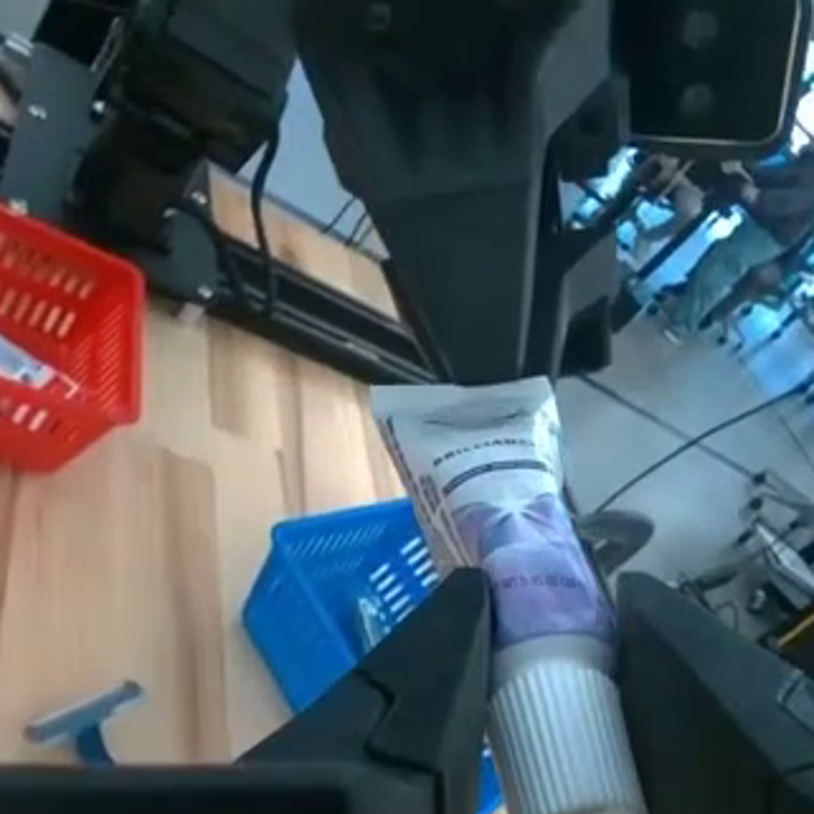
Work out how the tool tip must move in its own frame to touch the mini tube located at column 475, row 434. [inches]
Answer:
Left: 0.5 inches / up: 0.5 inches / forward: 1.1 inches
